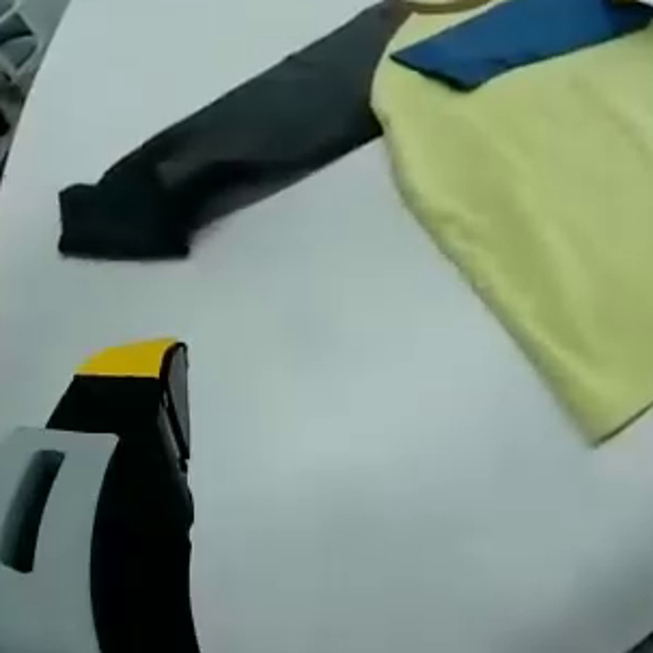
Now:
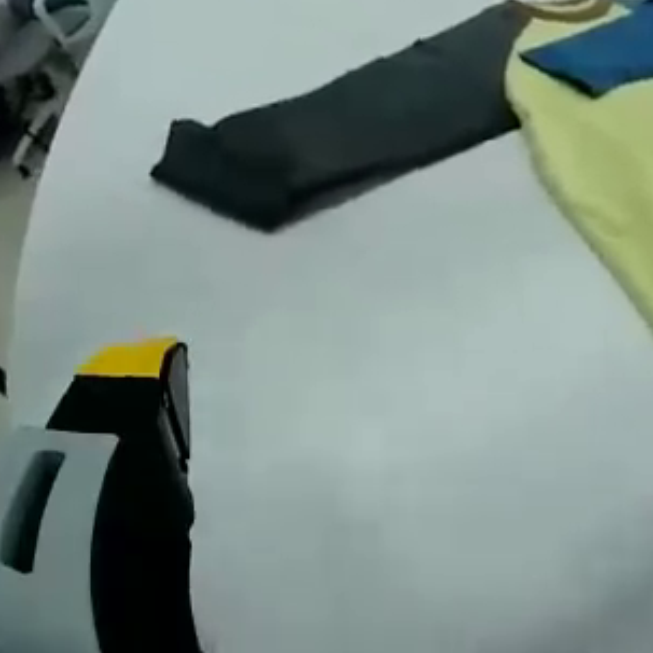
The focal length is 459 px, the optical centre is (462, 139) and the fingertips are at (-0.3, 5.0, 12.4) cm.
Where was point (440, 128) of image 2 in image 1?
[304, 141]
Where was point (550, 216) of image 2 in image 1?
[408, 226]
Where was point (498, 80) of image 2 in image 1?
[366, 85]
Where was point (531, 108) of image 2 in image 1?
[392, 113]
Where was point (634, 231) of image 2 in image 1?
[494, 234]
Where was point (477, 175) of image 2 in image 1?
[343, 187]
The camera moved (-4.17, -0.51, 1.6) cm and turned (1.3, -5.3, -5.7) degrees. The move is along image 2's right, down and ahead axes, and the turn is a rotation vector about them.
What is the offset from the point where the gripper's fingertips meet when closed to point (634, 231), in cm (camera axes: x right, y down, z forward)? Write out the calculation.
Match in image 1: (494, 234)
Lens distortion: too large to triangulate
Estimated depth ≈ 25.8 cm
Right of the camera ≈ 10.3 cm
Down from the camera ≈ 5.5 cm
Offset = (right, down, depth) − fingertips = (10.3, 5.5, 25.8) − (-0.3, 5.0, 12.4) = (10.6, 0.5, 13.4) cm
Between the fingers? no
